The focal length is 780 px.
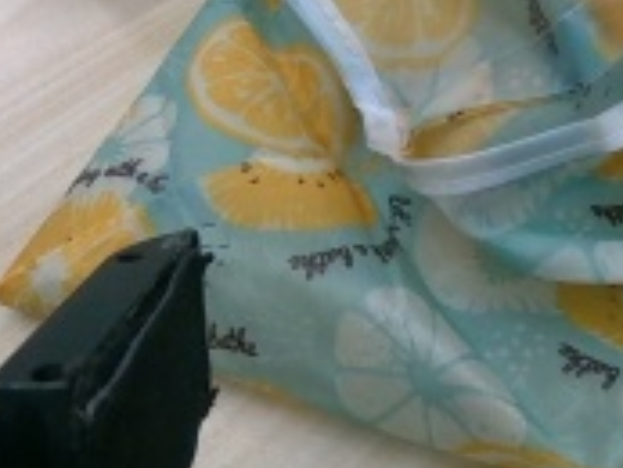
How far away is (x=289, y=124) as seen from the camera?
0.19 m

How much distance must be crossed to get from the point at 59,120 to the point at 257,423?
0.341 ft

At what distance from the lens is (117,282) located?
89mm

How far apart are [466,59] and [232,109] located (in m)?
0.07

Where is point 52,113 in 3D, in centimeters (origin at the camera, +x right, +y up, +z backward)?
(-7.1, 3.3, -22.4)

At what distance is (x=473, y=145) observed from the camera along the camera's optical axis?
14.4 centimetres

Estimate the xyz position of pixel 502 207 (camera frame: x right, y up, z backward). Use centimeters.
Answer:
(3.7, 0.5, -14.8)

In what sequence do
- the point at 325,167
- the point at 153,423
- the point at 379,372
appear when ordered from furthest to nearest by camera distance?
the point at 325,167 > the point at 379,372 > the point at 153,423

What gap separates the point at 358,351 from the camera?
0.521 feet

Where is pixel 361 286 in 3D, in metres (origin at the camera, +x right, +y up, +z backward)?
(0.011, -0.011, -0.161)

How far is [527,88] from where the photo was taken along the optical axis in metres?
0.14

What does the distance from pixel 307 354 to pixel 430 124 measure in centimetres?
5.4

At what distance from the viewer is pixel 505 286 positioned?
6.63 inches

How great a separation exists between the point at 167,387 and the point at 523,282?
0.337 feet

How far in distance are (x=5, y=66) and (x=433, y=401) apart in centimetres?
16.0

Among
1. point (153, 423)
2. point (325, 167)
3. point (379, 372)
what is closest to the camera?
point (153, 423)

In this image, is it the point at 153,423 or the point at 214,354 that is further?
the point at 214,354

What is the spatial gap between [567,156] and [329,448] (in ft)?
0.26

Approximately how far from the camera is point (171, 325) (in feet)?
0.29

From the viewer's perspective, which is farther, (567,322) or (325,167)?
(325,167)

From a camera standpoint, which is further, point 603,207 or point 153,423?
point 603,207

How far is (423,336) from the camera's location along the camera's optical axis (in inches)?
6.09

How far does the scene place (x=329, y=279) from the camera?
0.533 feet
